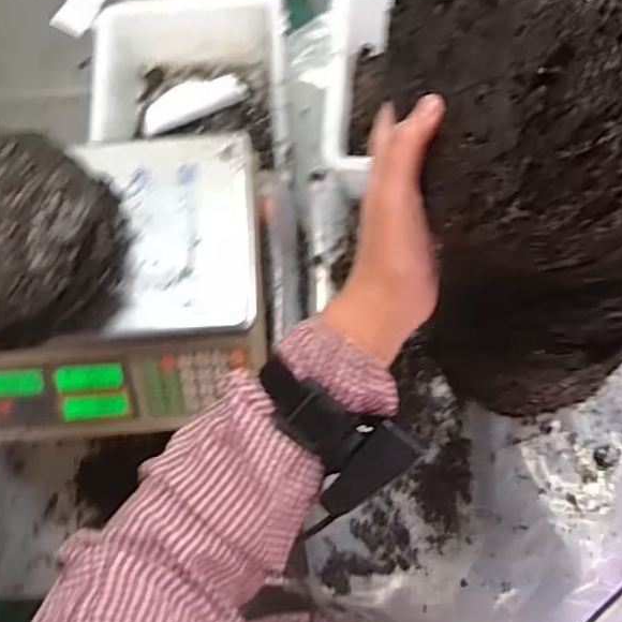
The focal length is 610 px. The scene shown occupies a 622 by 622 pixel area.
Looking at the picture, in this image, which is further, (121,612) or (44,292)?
(44,292)

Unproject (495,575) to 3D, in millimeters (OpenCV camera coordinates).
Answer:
(188, 268, 594)

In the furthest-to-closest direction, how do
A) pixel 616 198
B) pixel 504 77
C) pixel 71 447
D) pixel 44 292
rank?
pixel 71 447, pixel 44 292, pixel 504 77, pixel 616 198

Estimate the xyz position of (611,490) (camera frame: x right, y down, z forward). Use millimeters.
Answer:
(318, 190, 621)

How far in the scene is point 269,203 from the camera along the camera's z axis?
0.79 m

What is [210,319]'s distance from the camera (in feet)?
2.01

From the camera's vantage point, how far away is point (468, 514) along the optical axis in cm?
62.7

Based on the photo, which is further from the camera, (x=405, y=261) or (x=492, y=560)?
(x=492, y=560)

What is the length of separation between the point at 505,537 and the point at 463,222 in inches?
16.89

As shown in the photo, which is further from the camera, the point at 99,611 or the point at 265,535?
the point at 265,535

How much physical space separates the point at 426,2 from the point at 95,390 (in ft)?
1.59

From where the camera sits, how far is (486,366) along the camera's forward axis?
1.908 ft

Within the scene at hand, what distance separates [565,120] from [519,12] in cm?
6.9

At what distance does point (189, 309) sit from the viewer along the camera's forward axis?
1.999 feet

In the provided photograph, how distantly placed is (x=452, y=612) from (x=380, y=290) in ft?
1.35

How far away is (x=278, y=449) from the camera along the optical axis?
1.127 feet

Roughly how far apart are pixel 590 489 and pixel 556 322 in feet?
0.92

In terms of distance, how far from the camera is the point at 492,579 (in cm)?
59.4

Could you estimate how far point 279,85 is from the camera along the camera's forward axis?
0.91 m

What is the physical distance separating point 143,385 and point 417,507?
0.32 m

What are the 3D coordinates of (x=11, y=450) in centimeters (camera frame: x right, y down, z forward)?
(-40.0, 18.9, 82.0)

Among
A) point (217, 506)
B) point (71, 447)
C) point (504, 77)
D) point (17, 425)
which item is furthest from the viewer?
point (71, 447)

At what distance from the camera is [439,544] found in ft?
2.04
